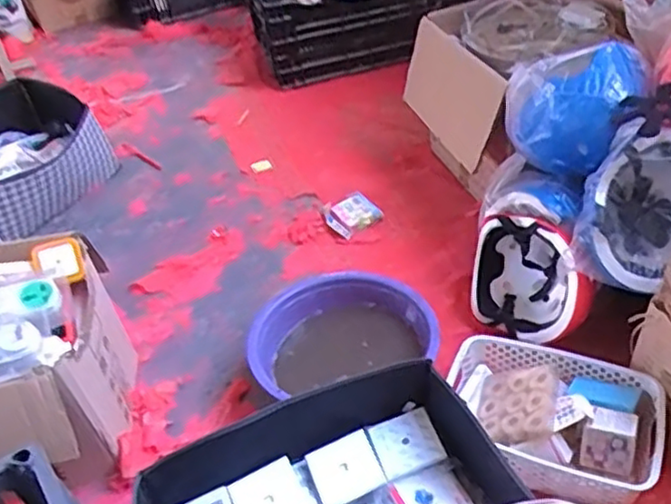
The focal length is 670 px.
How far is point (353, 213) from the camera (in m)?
1.411
